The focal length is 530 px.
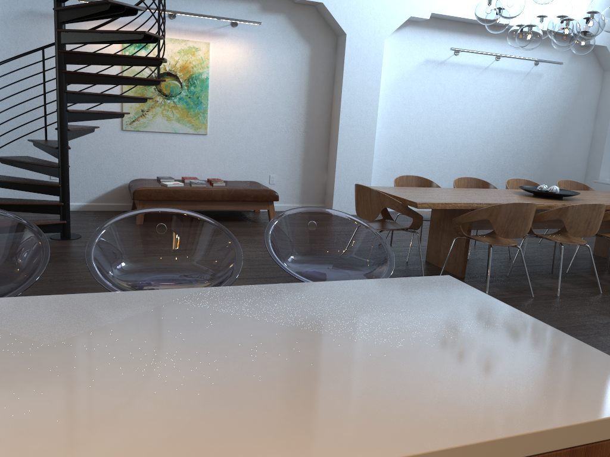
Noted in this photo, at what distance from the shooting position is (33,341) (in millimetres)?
1187

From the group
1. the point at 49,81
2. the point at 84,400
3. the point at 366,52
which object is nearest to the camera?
the point at 84,400

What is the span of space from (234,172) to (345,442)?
676 centimetres

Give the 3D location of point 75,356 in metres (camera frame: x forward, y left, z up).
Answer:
(1.13, 0.49, -0.28)

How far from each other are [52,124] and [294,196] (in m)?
3.35

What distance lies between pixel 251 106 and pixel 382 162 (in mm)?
2262

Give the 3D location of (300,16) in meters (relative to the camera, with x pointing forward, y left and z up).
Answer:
(7.32, 0.06, 2.93)

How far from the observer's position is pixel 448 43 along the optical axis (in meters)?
8.21

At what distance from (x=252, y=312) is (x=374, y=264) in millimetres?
832

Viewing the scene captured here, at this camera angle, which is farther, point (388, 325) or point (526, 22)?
point (526, 22)

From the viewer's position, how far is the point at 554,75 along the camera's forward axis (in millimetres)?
9057

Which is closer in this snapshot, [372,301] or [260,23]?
[372,301]

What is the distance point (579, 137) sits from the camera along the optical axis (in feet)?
31.3

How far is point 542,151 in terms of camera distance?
30.6ft

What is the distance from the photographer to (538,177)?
30.9ft

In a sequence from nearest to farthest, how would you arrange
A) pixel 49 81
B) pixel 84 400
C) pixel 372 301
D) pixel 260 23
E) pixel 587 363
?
1. pixel 84 400
2. pixel 587 363
3. pixel 372 301
4. pixel 49 81
5. pixel 260 23

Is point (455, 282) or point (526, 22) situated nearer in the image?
point (455, 282)

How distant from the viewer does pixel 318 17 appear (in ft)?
24.3

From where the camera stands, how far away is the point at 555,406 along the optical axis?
3.49 ft

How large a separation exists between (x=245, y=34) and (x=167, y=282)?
19.5ft

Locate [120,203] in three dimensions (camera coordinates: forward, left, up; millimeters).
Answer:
(7026, 2452, 329)

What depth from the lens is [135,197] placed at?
6.19 meters

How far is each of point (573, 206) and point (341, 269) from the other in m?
3.22
